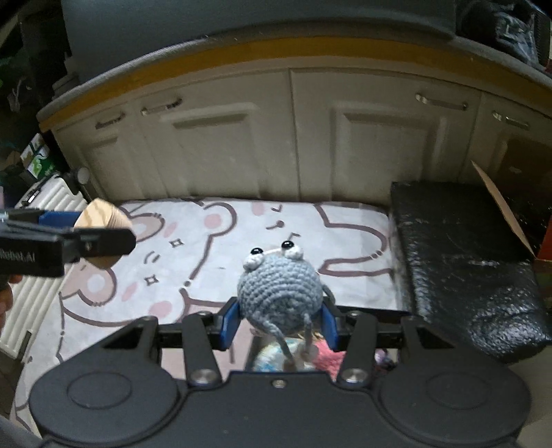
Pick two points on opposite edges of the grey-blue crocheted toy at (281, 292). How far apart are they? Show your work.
True size ≈ 4.4 cm
Endpoints: (246, 258), (311, 320)
Apparent size = √((311 − 246)² + (320 − 258)²) = 90 px
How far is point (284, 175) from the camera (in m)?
0.53
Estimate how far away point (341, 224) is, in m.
0.50
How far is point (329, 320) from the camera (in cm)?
10.6
